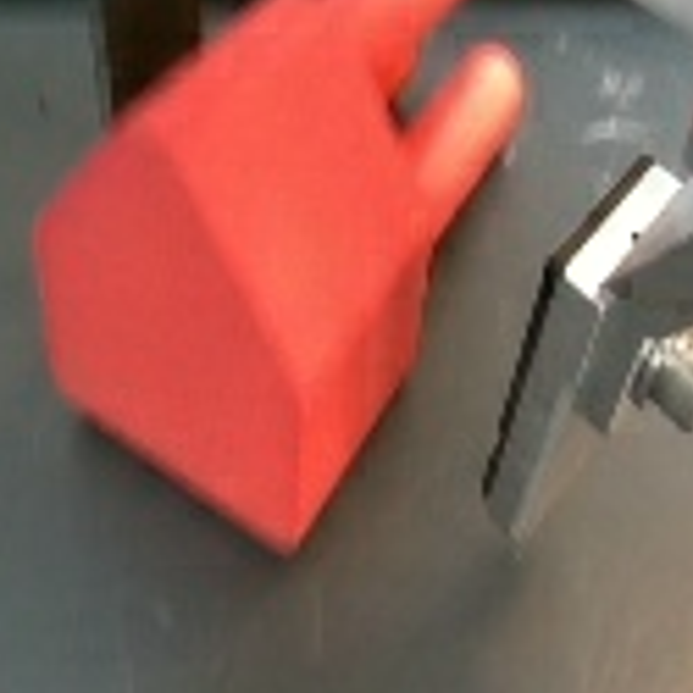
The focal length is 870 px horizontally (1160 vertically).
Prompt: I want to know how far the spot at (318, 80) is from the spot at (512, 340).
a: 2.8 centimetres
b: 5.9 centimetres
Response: b

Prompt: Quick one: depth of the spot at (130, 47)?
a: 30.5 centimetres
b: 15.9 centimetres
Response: b

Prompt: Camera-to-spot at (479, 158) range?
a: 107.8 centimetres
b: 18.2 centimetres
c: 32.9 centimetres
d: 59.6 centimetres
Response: b

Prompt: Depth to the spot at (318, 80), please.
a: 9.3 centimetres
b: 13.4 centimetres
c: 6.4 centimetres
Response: b

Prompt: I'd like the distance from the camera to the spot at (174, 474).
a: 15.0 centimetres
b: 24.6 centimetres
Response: a

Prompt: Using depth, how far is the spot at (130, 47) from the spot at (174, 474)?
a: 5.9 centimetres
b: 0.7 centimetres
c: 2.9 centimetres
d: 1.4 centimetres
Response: a

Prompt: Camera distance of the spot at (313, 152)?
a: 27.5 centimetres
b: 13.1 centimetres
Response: b

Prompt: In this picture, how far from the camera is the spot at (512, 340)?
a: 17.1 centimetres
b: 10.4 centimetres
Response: a

